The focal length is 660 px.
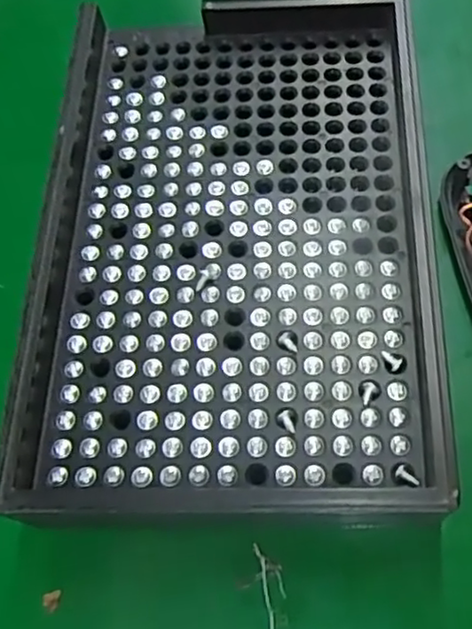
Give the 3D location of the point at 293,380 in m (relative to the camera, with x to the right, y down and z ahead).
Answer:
(0.013, 0.014, 0.144)

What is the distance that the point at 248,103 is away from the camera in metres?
0.18

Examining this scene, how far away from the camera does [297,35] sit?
186 mm

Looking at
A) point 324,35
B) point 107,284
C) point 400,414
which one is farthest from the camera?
point 324,35

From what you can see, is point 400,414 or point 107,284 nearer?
point 400,414

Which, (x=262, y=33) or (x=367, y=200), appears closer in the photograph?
(x=367, y=200)

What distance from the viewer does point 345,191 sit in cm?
16.2

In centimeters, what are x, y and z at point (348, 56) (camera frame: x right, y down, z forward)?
(3.1, -7.1, 18.0)

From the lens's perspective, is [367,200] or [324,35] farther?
[324,35]

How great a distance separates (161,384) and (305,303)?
0.122ft

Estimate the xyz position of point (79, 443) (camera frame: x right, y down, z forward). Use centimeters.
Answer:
(-3.3, 2.7, 14.4)

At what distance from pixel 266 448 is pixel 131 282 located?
0.05m

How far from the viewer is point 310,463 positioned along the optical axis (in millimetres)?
136

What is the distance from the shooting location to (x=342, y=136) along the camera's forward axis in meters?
0.17

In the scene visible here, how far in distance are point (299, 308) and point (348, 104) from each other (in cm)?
6.1

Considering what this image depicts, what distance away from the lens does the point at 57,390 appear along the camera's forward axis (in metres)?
0.15

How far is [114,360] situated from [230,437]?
32 mm

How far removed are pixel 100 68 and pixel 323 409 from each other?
116 mm

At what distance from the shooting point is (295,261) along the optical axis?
6.15 inches

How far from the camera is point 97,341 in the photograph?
154 millimetres

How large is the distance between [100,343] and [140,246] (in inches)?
1.04

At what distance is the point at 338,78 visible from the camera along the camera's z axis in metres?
0.18

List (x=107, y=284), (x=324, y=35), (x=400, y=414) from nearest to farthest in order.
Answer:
1. (x=400, y=414)
2. (x=107, y=284)
3. (x=324, y=35)
